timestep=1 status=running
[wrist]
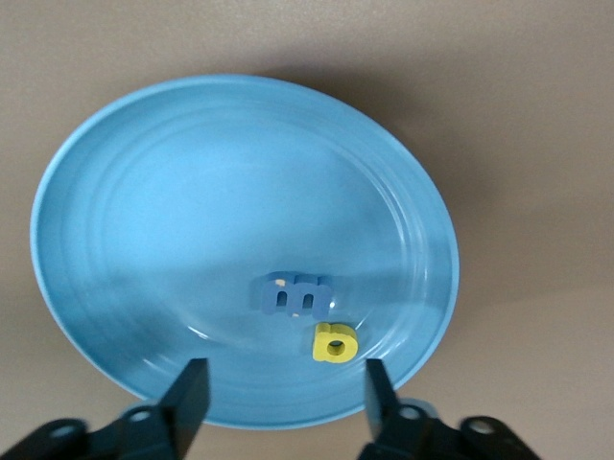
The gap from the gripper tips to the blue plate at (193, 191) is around 94 millimetres.
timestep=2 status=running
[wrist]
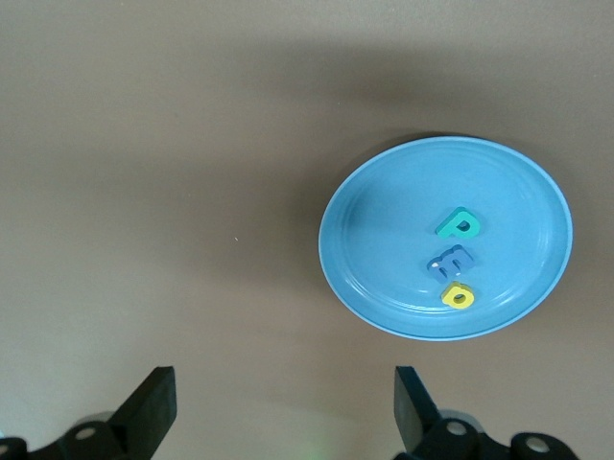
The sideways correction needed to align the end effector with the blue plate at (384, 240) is 76 millimetres right.
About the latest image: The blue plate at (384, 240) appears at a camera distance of 330 millimetres.
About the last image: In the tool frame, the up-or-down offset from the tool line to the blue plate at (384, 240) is 41 millimetres up.
